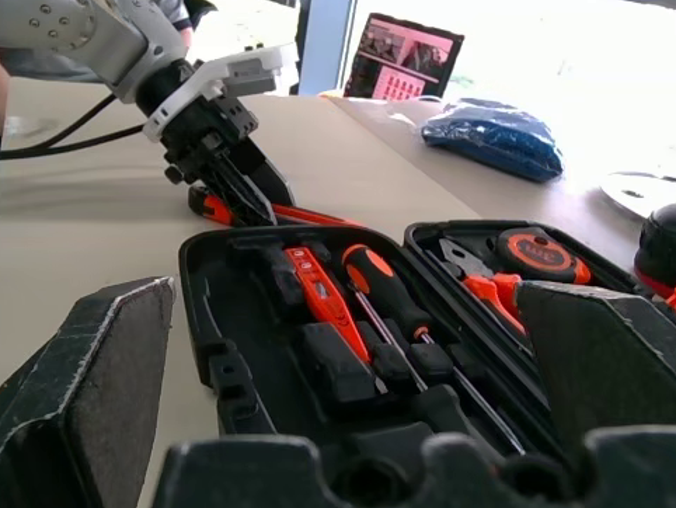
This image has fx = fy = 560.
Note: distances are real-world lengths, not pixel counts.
The vector from point (428, 206) to point (540, 254) has a length of 13.3 centimeters.
The vector from point (547, 177) to point (129, 316) has a length of 61.7 centimeters.
The vector from point (272, 313) to point (157, 345) has a length of 21.1 centimeters.
When point (272, 313) and point (540, 254) are compared by distance to the camera, the closer is point (272, 313).
The range from the camera to point (284, 409) is 24.2 centimeters.
